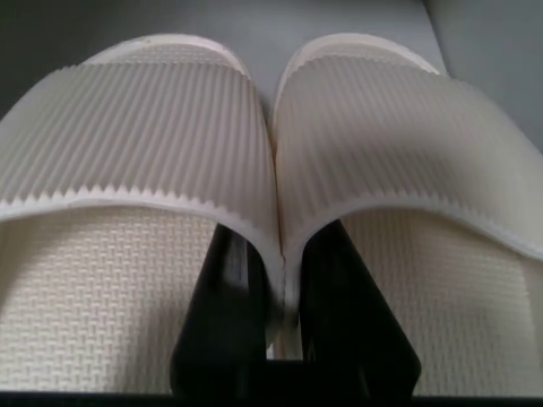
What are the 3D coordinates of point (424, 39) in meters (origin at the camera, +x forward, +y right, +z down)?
(0.250, 0.102, -0.110)

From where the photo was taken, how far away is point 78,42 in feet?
0.738

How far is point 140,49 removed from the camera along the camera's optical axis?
0.151 m

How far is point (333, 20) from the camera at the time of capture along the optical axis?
0.835ft

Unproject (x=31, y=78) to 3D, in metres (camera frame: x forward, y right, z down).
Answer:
(0.210, -0.144, -0.075)

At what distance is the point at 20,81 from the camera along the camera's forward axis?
0.208m

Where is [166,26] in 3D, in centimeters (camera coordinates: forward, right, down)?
(23.9, -6.9, -11.8)

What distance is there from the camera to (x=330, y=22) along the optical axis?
253 millimetres

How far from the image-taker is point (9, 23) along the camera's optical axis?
0.732 ft

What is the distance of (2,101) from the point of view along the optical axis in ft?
0.663

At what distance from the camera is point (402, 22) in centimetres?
25.9

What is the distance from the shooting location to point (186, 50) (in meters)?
0.154
